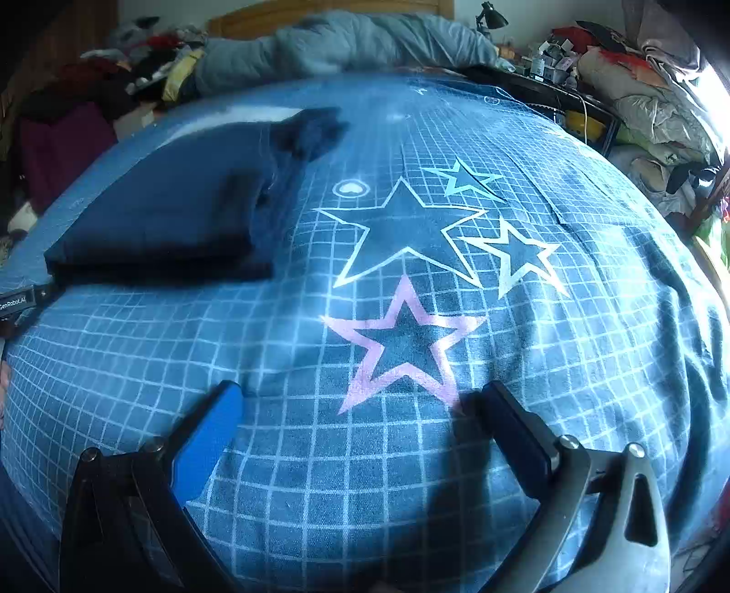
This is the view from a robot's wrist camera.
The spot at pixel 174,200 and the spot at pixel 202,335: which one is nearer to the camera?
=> spot at pixel 202,335
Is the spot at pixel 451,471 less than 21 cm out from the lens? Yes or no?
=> Yes.
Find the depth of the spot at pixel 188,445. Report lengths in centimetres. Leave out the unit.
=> 6.5
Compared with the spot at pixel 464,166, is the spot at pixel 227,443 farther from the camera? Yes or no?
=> No.
